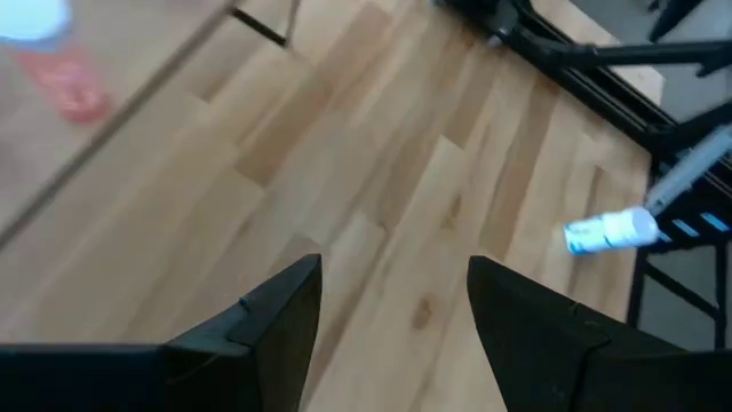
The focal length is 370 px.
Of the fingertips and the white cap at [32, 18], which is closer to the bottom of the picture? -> the fingertips
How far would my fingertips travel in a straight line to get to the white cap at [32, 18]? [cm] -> 15.9 centimetres
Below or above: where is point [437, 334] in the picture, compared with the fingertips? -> below
